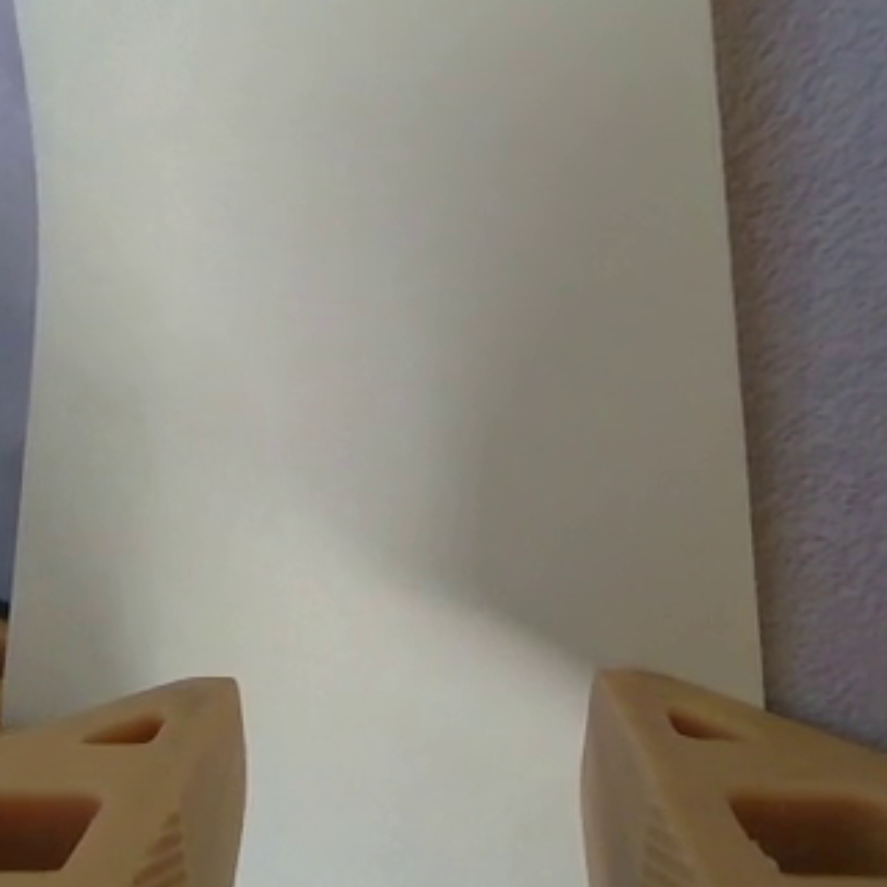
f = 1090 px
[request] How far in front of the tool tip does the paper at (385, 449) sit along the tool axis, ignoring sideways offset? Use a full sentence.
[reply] Ignoring sideways offset, the paper at (385, 449) is ahead of the fingertips along the tool axis by 2.1 cm.
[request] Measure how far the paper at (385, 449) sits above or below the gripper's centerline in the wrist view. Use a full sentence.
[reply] In the wrist camera image, the vertical offset of the paper at (385, 449) from the gripper's pointing line is 1.5 cm up.
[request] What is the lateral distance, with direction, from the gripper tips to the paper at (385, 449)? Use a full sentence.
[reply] Relative to the jaws, the side-to-side position of the paper at (385, 449) is 0.4 cm left.
